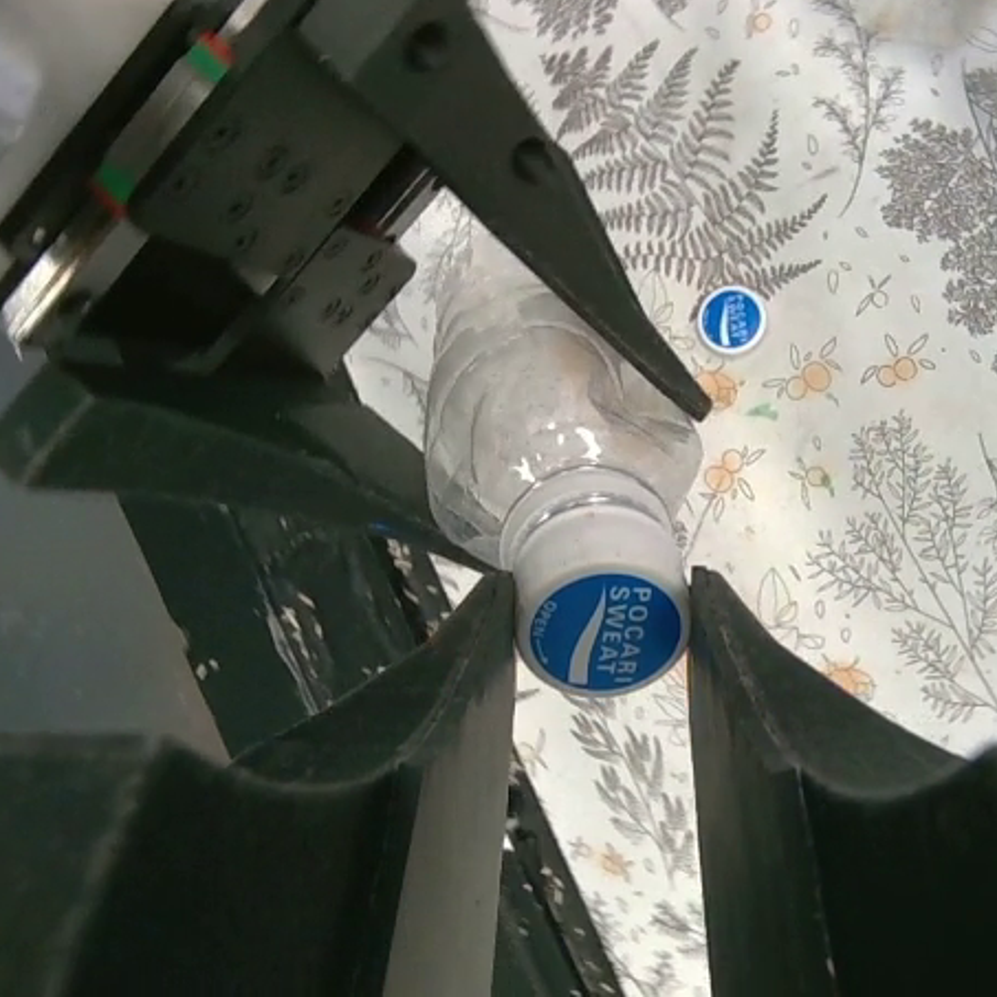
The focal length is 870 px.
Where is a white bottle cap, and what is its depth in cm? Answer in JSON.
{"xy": [597, 566], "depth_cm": 13.5}
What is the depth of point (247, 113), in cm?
13.2
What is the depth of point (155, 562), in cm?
44.2
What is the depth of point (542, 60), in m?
0.394
